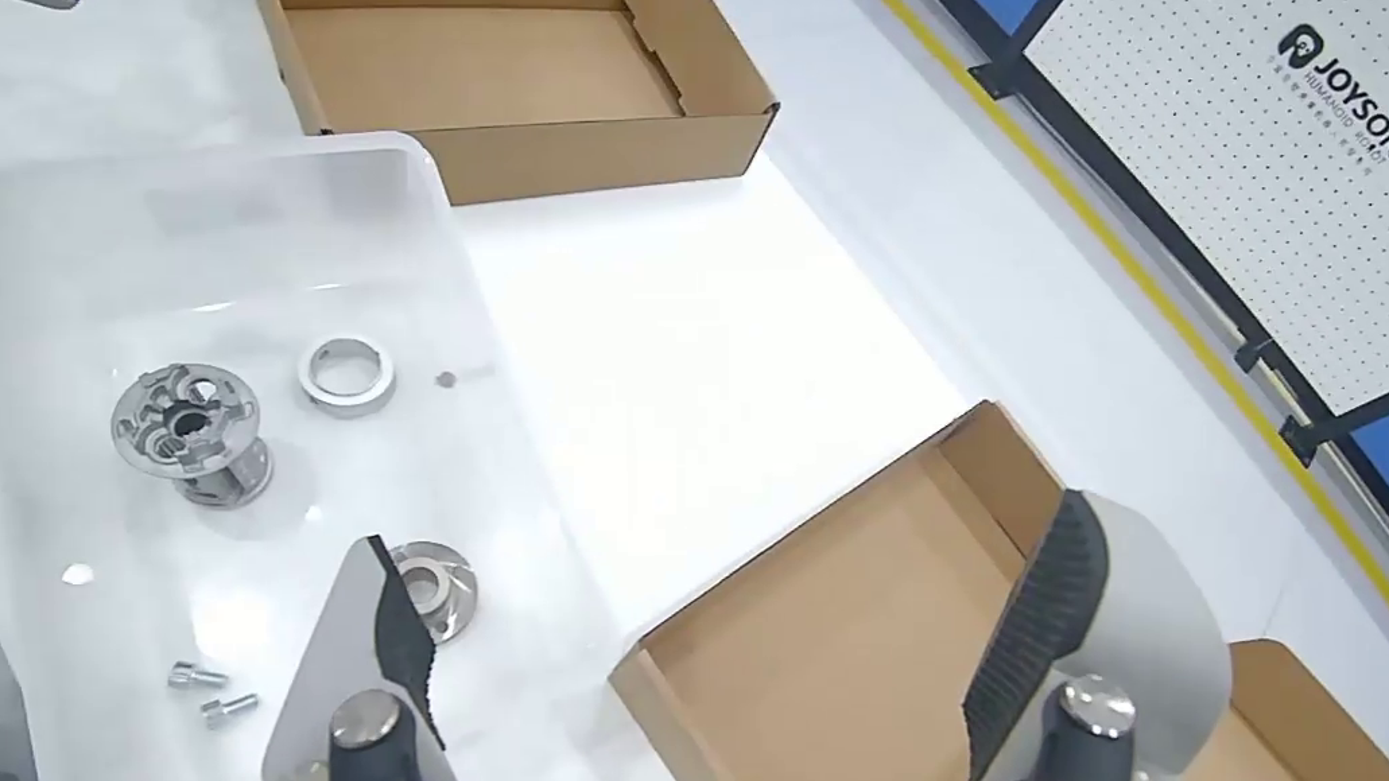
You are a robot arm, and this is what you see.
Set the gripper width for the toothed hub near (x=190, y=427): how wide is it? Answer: Approximately 2.7 inches.
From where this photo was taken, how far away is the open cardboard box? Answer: Approximately 19.3 inches.
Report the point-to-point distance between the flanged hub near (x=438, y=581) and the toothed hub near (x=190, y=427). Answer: Approximately 5.0 inches.
